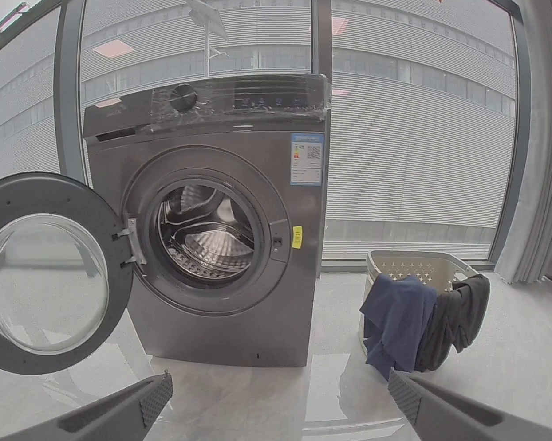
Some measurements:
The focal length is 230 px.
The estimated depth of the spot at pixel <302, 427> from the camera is 46.7 cm.
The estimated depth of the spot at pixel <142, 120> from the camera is 46.4 cm.
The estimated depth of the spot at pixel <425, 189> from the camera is 129.4 cm.
